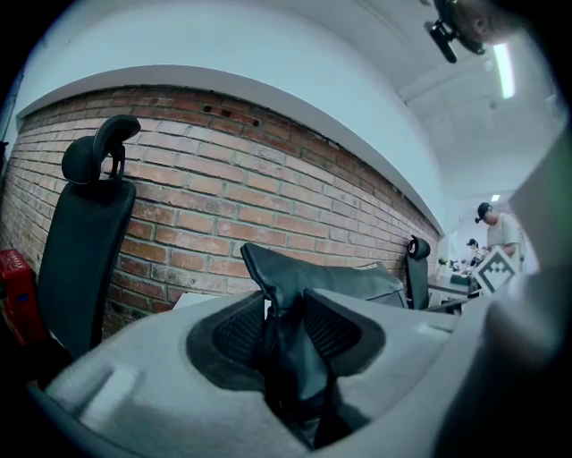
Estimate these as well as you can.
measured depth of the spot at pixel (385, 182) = 743 millimeters
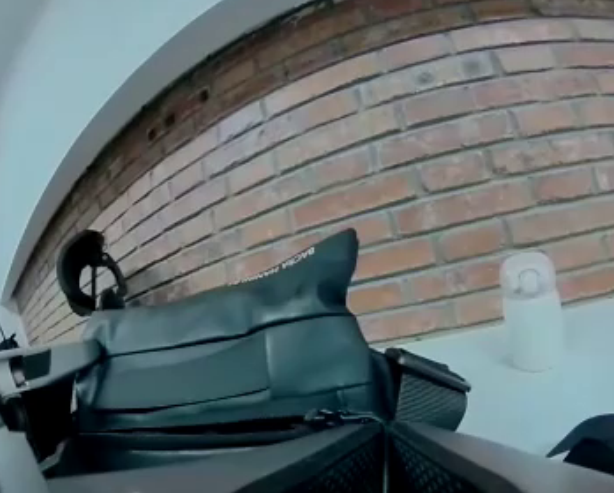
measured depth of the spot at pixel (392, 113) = 428 millimeters
